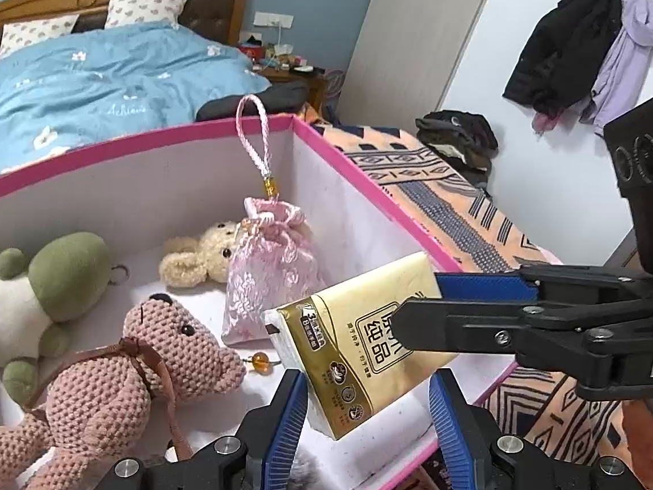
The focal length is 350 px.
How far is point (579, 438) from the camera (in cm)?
26.0
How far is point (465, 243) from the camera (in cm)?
40.3
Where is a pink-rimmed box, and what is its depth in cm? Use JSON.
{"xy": [342, 201], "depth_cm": 23.9}
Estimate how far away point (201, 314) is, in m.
0.229
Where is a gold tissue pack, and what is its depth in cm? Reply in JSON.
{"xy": [357, 343], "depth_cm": 12.7}
